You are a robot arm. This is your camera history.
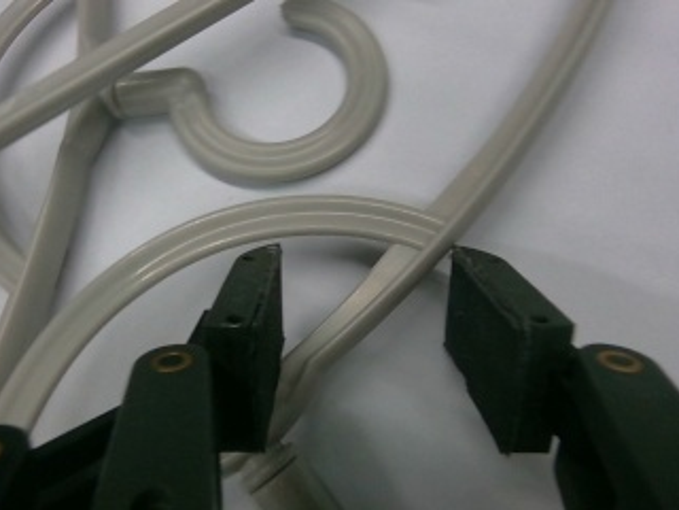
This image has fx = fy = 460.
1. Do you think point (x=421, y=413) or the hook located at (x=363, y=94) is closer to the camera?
Point (x=421, y=413).
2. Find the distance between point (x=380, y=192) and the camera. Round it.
Around 12 centimetres.
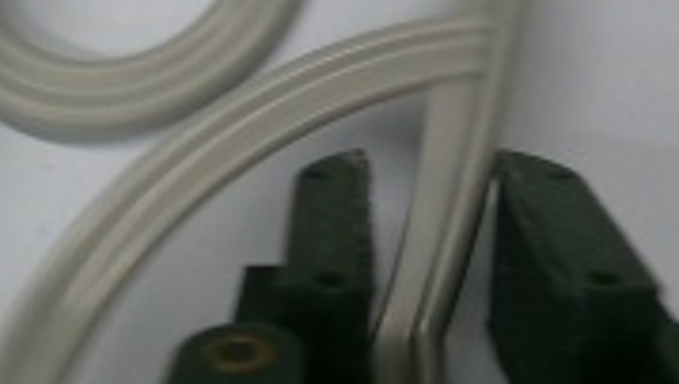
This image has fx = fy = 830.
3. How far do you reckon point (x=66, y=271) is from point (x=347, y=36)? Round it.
Around 5 centimetres.
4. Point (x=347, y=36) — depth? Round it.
Around 12 centimetres.
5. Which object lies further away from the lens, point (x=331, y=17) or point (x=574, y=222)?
Point (x=331, y=17).
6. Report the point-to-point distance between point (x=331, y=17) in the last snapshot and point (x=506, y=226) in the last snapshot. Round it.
Around 5 centimetres.
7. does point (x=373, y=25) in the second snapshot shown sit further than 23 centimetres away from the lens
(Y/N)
N.
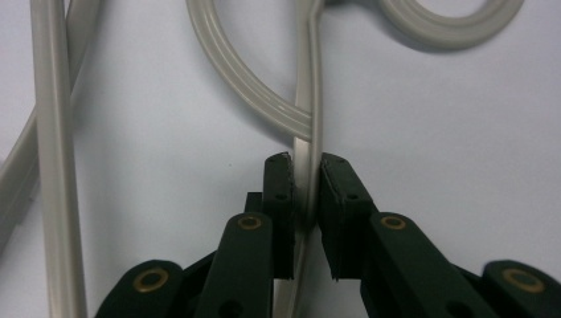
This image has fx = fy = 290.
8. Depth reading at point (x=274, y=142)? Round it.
Around 10 centimetres.
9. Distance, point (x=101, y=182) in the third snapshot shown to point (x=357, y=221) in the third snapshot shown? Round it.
Around 10 centimetres.
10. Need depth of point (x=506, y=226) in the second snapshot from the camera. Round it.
Around 9 centimetres.
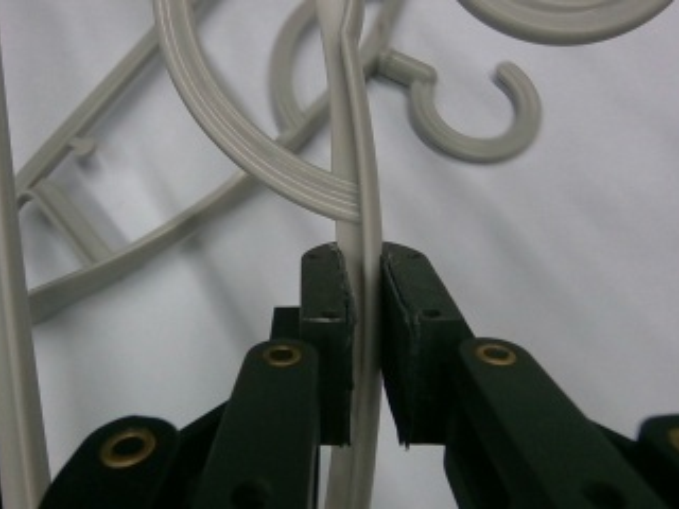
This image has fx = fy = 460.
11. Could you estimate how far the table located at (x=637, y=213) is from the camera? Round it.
Around 21 centimetres.
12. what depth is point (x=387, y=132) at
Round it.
Around 22 centimetres.
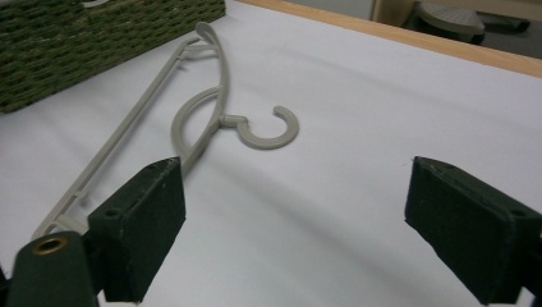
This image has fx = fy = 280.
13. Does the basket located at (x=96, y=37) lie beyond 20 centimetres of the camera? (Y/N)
Y.
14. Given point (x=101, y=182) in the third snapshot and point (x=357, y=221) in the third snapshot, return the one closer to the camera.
Point (x=357, y=221) in the third snapshot.
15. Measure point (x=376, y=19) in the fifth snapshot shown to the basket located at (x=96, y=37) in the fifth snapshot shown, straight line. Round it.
Around 137 centimetres.
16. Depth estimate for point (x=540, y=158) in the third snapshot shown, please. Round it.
Around 11 centimetres.
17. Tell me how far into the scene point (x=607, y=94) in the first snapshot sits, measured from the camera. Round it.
Around 12 centimetres.
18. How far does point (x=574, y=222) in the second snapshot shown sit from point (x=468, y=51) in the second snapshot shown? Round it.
Around 3 centimetres.
